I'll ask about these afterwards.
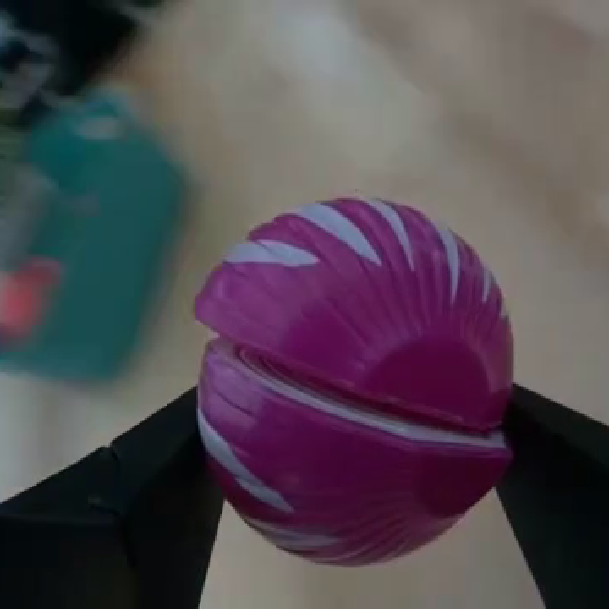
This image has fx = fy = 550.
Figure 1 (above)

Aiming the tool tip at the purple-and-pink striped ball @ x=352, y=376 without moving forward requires 0 cm left and 2 cm up.
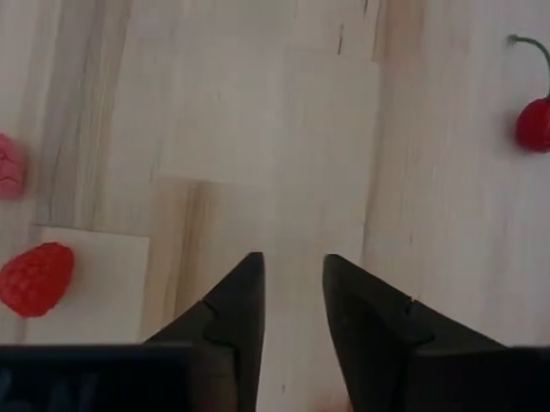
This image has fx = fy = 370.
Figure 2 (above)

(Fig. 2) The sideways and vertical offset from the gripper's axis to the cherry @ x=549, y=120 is 12 cm right and 4 cm up.
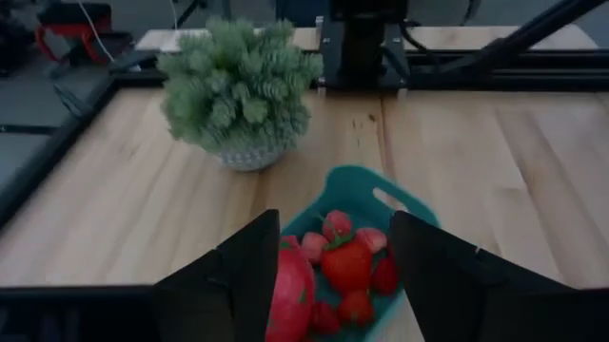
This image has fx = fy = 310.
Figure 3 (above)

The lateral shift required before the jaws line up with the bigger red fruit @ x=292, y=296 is 2 cm left.
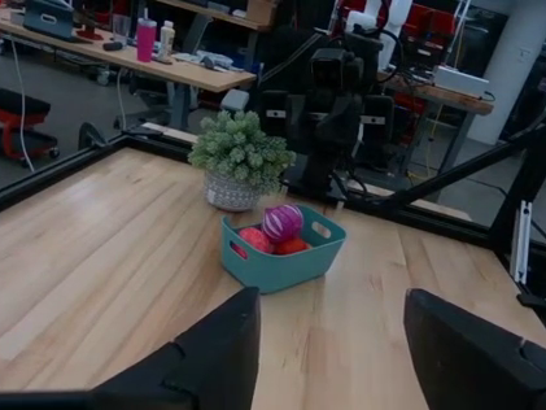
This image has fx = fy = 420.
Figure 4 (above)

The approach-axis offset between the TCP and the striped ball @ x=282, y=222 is 40 cm.
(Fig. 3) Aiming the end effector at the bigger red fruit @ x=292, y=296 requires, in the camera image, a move down.
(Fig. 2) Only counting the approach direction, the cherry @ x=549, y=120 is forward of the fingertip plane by 8 cm.
